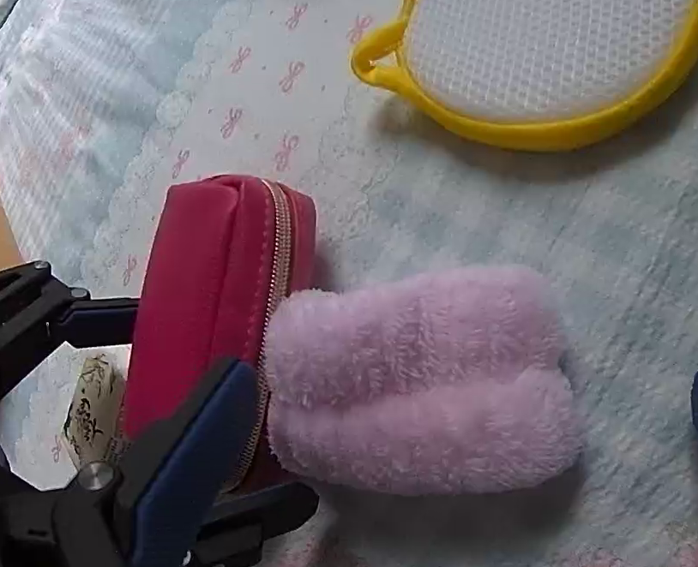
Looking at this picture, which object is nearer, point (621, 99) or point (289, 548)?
point (621, 99)

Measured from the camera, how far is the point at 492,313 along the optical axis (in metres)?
0.108

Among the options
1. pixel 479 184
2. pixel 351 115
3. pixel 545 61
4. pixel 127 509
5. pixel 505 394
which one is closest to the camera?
pixel 127 509

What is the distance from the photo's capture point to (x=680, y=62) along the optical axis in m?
0.112

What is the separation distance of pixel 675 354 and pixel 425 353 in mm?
63

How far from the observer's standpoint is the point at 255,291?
0.470 feet

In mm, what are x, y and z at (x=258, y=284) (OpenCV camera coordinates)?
(-25, 1, 144)

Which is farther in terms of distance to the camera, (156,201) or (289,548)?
(156,201)

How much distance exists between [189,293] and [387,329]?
0.222 ft

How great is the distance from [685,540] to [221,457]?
0.109 metres

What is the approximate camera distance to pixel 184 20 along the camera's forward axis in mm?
307

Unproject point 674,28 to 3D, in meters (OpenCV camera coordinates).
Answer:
(0.088, -0.070, 0.113)

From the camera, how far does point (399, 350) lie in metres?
0.110

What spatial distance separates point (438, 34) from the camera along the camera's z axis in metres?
0.160

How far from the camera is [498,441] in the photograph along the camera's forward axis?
10.3cm

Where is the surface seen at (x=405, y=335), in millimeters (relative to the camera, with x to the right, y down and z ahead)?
(11, 11, 109)

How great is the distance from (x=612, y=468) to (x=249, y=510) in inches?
3.62

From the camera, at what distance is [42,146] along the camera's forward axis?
0.404 m

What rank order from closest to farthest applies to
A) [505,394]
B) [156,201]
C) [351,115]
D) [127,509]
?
1. [127,509]
2. [505,394]
3. [351,115]
4. [156,201]

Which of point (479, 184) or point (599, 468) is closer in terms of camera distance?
point (599, 468)

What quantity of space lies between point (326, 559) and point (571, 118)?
15.4 cm

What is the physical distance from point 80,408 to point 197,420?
0.524 ft

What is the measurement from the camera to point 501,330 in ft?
0.352
